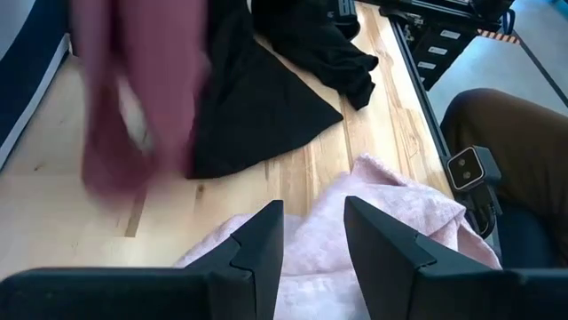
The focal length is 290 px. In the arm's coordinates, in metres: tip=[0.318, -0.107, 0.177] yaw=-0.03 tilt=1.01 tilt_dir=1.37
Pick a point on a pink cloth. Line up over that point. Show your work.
Pink cloth: pixel (320, 294)
Spot straight below the gripper: (243, 306)
Gap right in the image ≈ 0.047 m
Gap up in the image ≈ -0.002 m
Image right, in the arm's axes = (cos(yaw), sin(yaw)) = (cos(-0.03), sin(-0.03)) = (1.000, -0.030)
Image up, in the arm's axes = (-sin(yaw), cos(yaw)) = (0.030, 1.000)
Move = gap right · image right + gap up · image up = 0.047 · (1.000, -0.030) + (-0.002) · (0.030, 1.000) = (0.047, -0.003) m
Target = tip + move = (0.318, -0.107) + (0.047, -0.003) = (0.365, -0.110) m
Distance to move = √(0.047² + (-0.003)²) = 0.047 m
Lined up to begin with (within 0.02 m)? 0.047 ≥ 0.02, so no
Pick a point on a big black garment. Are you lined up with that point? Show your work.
Big black garment: pixel (263, 116)
Spot straight below the gripper: (243, 306)
Gap right in the image ≈ 0.002 m
Gap up in the image ≈ 0.215 m
Image right, in the arm's axes = (cos(yaw), sin(yaw)) = (cos(-0.03), sin(-0.03)) = (1.000, -0.030)
Image up, in the arm's axes = (-sin(yaw), cos(yaw)) = (0.030, 1.000)
Move = gap right · image right + gap up · image up = 0.002 · (1.000, -0.030) + 0.215 · (0.030, 1.000) = (0.008, 0.215) m
Target = tip + move = (0.318, -0.107) + (0.008, 0.215) = (0.326, 0.108) m
Distance to move = √(0.008² + 0.215²) = 0.215 m
Lined up (within 0.02 m)? 0.215 ≥ 0.02, so no
